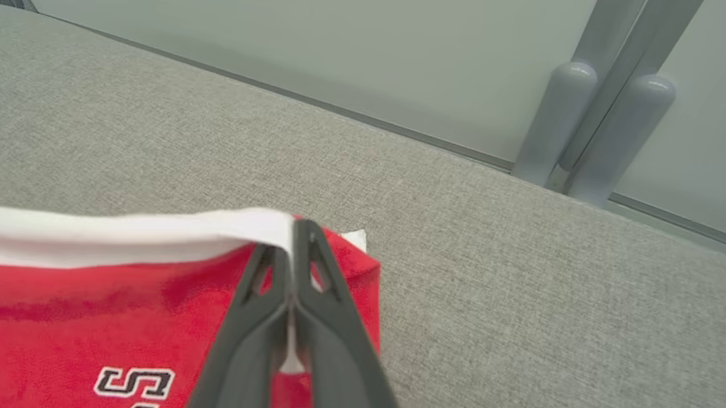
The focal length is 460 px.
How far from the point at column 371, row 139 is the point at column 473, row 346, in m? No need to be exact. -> Approximately 0.12 meters.
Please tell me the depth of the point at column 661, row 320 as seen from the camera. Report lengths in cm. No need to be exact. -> 20 centimeters from the camera.
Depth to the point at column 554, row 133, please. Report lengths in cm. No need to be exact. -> The depth is 51 centimeters.
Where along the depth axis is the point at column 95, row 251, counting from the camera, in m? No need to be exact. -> It's about 0.15 meters away.
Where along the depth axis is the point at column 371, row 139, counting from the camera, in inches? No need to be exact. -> Somewhere near 10 inches.
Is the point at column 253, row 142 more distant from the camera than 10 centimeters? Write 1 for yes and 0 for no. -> 1
